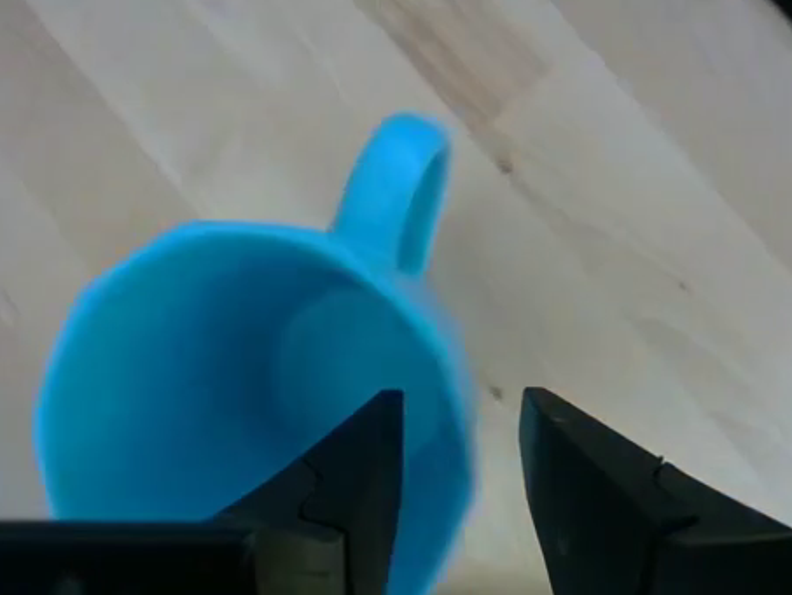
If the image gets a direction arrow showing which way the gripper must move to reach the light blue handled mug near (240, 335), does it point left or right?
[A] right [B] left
B

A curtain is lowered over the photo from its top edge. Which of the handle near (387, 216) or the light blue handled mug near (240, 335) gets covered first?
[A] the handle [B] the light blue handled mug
A

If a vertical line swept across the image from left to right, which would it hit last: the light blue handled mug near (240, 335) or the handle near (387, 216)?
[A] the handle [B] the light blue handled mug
A

